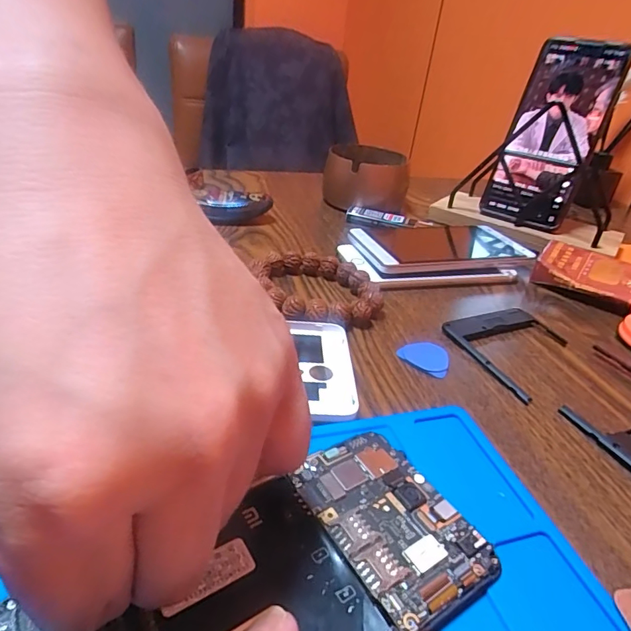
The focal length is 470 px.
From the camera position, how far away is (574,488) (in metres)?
0.203

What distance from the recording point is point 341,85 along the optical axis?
101.9 centimetres

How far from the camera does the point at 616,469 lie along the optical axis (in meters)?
0.215

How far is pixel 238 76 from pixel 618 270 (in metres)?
0.925

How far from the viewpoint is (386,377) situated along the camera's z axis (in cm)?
25.3

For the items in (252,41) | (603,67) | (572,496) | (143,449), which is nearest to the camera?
(143,449)

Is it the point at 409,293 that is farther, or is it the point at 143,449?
the point at 409,293

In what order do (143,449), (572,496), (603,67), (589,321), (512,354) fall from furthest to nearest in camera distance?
(603,67) > (589,321) > (512,354) > (572,496) > (143,449)

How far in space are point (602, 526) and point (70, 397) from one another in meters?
0.203

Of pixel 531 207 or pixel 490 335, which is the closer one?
pixel 490 335

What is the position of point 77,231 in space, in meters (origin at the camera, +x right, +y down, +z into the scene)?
(-0.049, -0.017, 0.097)

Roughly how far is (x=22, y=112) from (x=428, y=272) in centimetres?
28.3

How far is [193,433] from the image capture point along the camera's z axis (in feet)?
0.308

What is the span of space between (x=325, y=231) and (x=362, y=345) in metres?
0.178

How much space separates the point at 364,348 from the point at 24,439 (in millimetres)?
208

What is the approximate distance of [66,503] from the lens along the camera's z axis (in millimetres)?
80

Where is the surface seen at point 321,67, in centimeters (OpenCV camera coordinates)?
(1.4, -54.1, 102.0)

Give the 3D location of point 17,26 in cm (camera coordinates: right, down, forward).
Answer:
(-7.3, -7.1, 11.5)

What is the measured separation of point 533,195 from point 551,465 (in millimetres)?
294

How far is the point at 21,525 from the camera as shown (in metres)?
0.082

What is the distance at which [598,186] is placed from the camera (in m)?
0.563

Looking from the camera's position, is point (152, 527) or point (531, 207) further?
point (531, 207)

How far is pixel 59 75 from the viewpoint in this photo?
0.367ft
